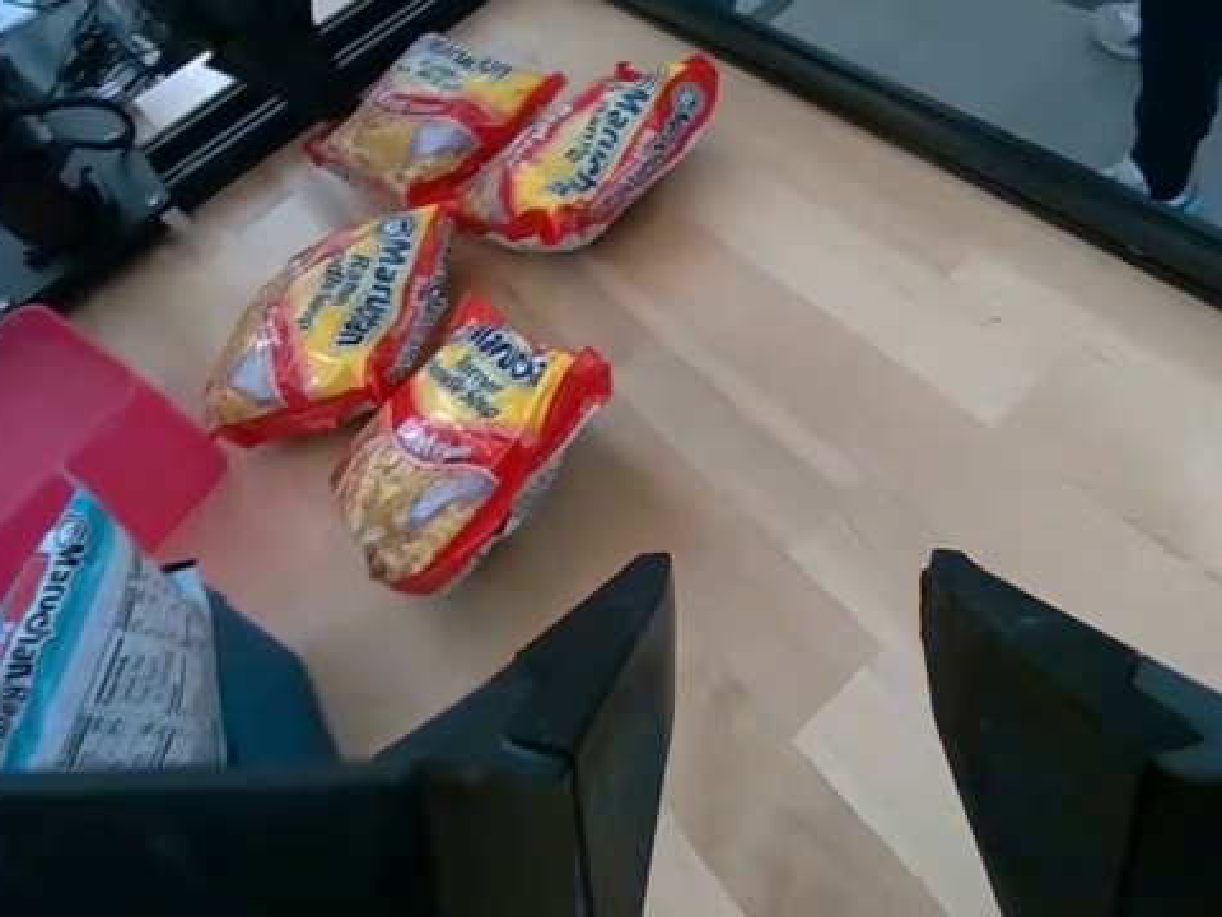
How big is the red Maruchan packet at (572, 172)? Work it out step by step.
True span: about 13.5 cm
Endpoints: (499, 241), (698, 56)
Span in the image = sqrt((698 - 499)^2 + (241 - 56)^2) = 272 px
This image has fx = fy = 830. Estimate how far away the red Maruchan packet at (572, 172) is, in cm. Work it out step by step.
Distance = focal length * true span / span in the image = 830 * 13.5 / 272 = 41.2 cm
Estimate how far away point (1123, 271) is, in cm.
35.1
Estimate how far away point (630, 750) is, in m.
0.077
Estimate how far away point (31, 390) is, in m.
0.394
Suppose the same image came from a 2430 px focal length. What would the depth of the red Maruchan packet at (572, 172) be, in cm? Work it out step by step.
Distance = focal length * true span / span in the image = 2430 * 13.5 / 272 = 120.6 cm
